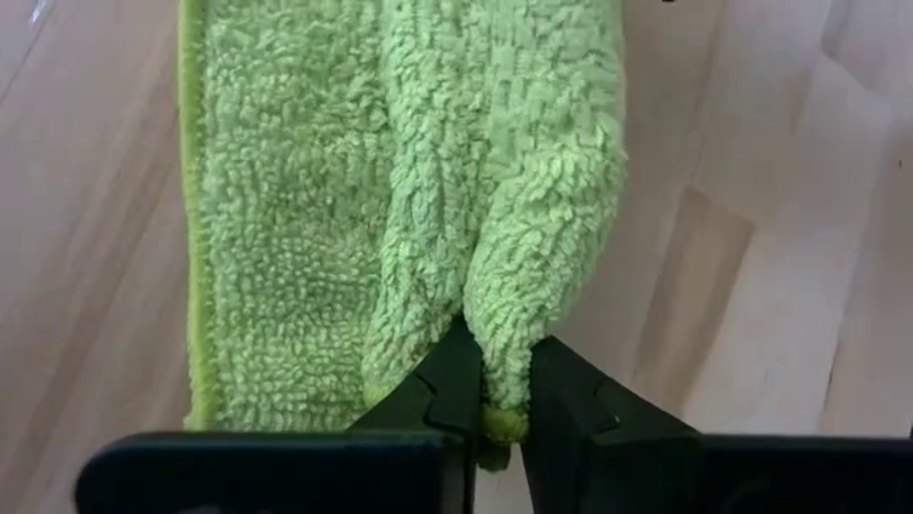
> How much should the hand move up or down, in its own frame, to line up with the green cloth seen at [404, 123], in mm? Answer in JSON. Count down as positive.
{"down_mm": -49}
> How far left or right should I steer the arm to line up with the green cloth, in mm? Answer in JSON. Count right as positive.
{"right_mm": -22}
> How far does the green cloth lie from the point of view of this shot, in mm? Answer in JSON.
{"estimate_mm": 102}
